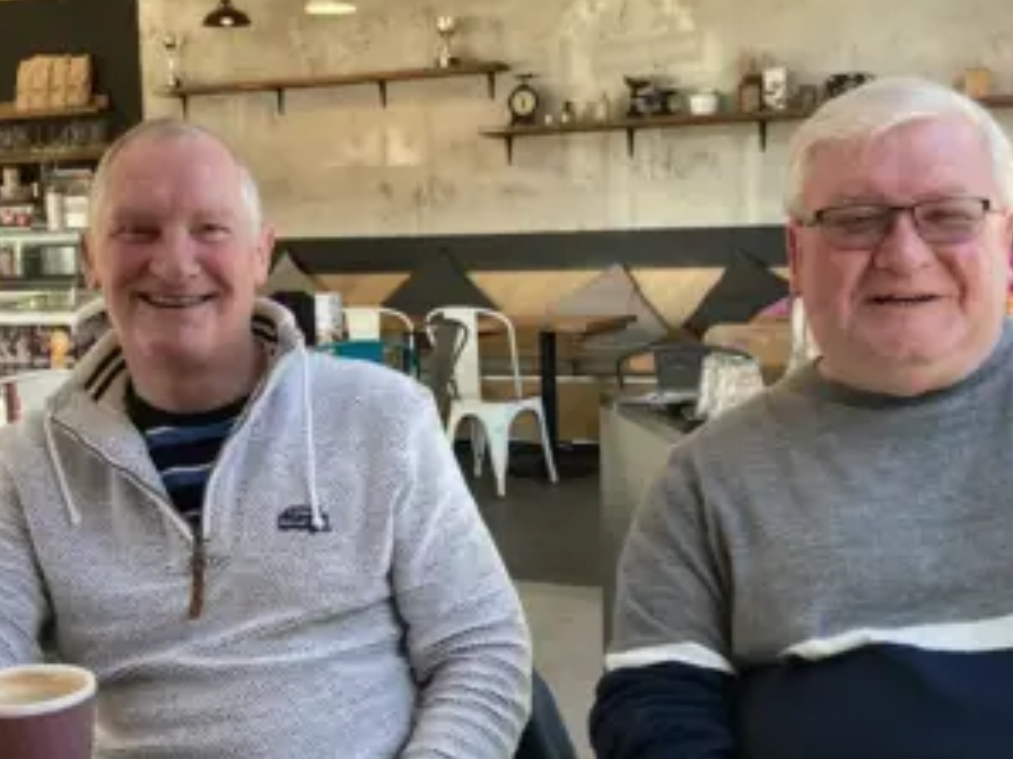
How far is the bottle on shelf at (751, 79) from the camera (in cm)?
855.1
